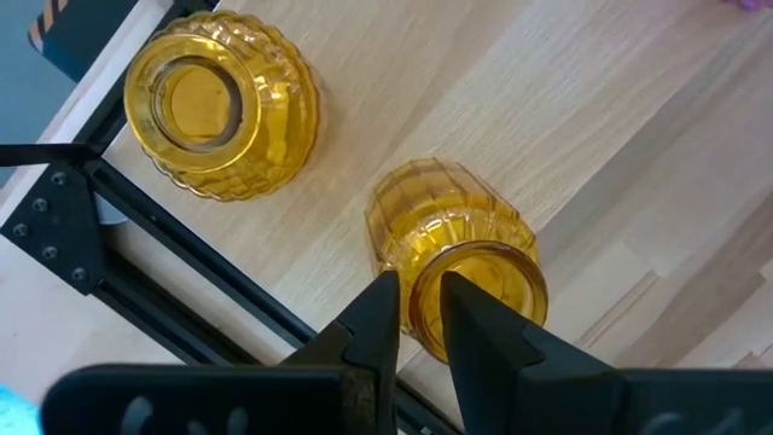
The separation between the fingertips and the yellow vase near (221,96) measures 7.8 cm.
